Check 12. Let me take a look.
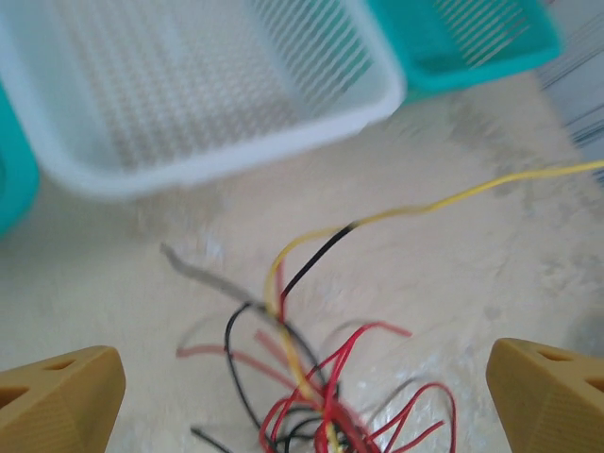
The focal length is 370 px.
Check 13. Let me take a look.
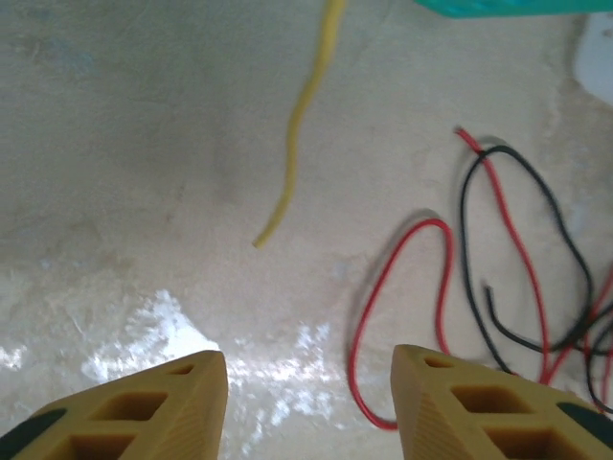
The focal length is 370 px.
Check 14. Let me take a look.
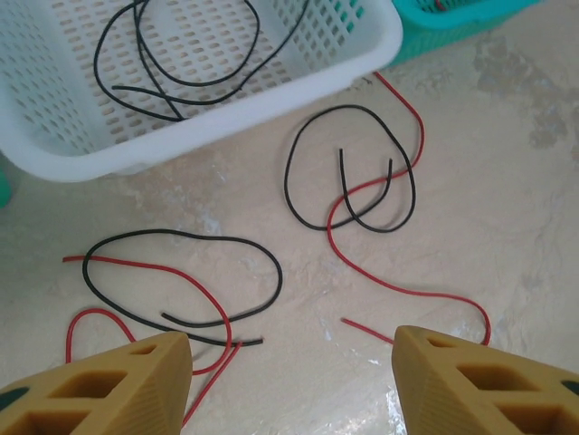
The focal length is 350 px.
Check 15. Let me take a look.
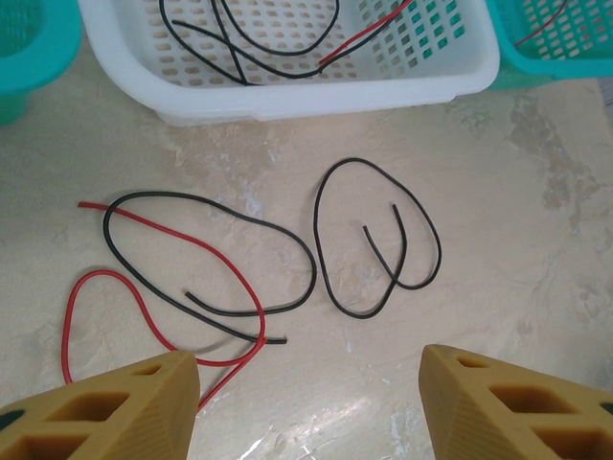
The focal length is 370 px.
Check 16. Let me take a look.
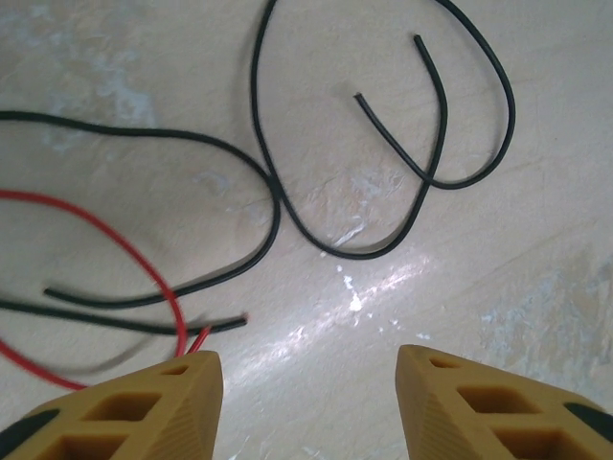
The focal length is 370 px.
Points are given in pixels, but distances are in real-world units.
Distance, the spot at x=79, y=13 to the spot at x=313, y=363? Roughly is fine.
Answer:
17 cm.
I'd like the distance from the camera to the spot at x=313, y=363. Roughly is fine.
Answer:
18 cm.
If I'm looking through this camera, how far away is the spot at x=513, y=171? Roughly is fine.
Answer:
20 cm.
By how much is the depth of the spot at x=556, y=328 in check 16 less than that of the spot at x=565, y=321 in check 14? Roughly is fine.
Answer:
11 cm.
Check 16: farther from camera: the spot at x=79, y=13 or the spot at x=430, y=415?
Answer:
The spot at x=79, y=13.
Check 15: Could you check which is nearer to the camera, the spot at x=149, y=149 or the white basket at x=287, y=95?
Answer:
The white basket at x=287, y=95.
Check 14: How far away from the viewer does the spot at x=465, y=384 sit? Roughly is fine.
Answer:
6 cm.
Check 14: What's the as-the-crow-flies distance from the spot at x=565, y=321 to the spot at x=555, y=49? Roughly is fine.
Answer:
32 cm.
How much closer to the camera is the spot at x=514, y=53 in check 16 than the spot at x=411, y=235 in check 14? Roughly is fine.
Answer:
14 cm.
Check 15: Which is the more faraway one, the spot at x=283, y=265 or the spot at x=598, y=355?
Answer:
The spot at x=598, y=355.
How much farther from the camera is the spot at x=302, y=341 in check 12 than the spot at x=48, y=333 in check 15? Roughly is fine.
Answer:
10 cm.
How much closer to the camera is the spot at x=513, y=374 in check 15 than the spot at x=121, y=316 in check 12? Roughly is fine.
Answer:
20 cm.
